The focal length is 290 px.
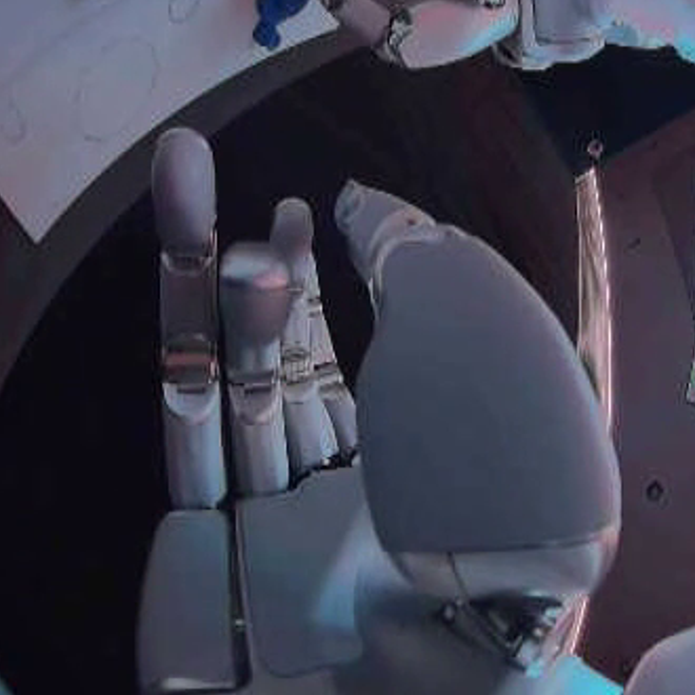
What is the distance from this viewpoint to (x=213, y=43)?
15.5 centimetres

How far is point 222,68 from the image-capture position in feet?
0.610

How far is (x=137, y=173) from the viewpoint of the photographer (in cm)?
20.5

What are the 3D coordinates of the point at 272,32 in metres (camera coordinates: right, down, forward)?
(-0.074, -0.217, 0.180)

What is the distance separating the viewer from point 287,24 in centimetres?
20.6

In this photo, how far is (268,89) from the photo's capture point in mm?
306

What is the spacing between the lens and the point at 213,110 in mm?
251

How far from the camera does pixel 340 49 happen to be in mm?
376

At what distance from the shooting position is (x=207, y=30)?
13.9cm

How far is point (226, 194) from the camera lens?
0.995 ft

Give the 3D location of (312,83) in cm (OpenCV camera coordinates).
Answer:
(-6.4, -33.0, 36.4)
